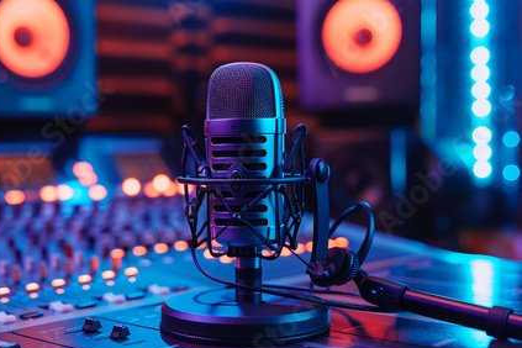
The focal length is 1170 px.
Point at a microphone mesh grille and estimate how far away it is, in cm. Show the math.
Pixel: (242, 93)
Opposite edges: (207, 91), (281, 94)
Size in the image = √((281 - 207)² + (94 - 91)²) = 74 px
Actual size ≈ 6.3 cm
Distance = focal length × actual size / size in the image = 1170 × 6.3 / 74 = 99.6 cm
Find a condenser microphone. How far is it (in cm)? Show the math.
Pixel: (247, 214)
Opposite edges: (244, 344), (249, 63)
Size in the image = √((249 - 244)² + (344 - 63)²) = 281 px
Actual size ≈ 24.1 cm
Distance = focal length × actual size / size in the image = 1170 × 24.1 / 281 = 100.3 cm
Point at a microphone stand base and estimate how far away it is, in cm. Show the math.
Pixel: (241, 319)
Opposite edges: (162, 316), (330, 322)
Size in the image = √((330 - 162)² + (322 - 316)²) = 168 px
Actual size ≈ 14.1 cm
Distance = focal length × actual size / size in the image = 1170 × 14.1 / 168 = 98.2 cm
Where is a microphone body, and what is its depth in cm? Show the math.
Pixel: (244, 152)
Opposite edges: (244, 63), (244, 246)
Size in the image = 246 - 63 = 183 px
Actual size ≈ 15.6 cm
Distance = focal length × actual size / size in the image = 1170 × 15.6 / 183 = 99.7 cm
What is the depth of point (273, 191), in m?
1.002
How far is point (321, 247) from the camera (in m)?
1.017
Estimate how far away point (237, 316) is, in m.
0.975
